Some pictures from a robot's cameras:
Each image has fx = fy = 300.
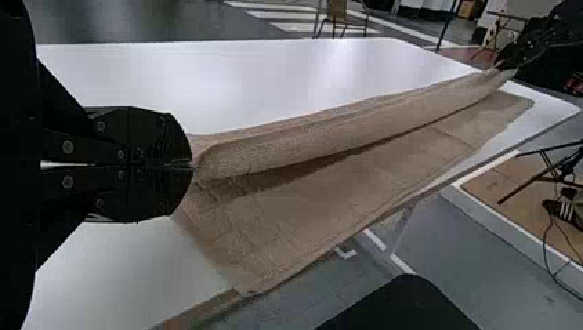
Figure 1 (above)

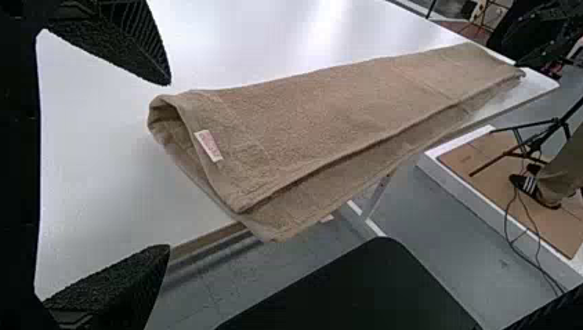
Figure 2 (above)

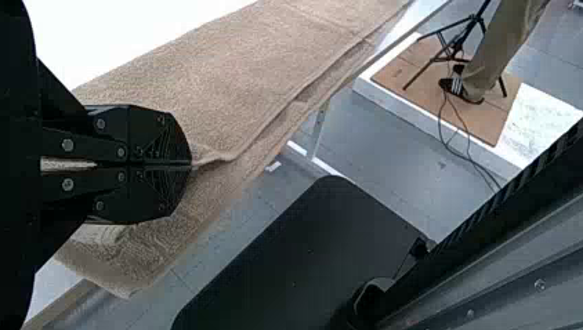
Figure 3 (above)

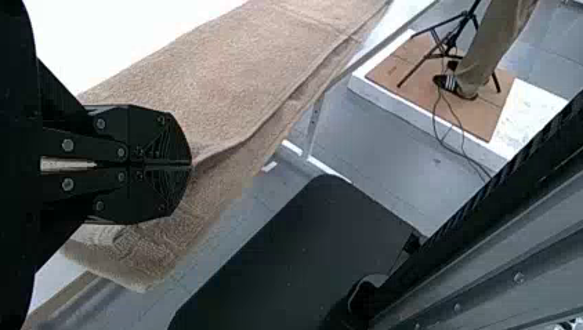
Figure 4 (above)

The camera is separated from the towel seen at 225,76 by 32.9 cm.
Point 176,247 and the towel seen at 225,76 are 20.1 cm apart.
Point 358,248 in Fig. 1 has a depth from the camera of 130.2 cm.
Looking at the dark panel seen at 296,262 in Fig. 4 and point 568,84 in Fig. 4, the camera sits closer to the dark panel seen at 296,262 in Fig. 4.
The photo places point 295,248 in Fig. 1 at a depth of 24.6 cm.
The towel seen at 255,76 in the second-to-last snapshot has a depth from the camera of 32.5 cm.
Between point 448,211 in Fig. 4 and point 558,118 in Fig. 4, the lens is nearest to point 558,118 in Fig. 4.
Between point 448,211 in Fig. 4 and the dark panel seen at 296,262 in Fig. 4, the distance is 93.1 cm.
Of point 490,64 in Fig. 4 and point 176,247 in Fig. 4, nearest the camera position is point 176,247 in Fig. 4.
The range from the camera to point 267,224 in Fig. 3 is 112.2 cm.
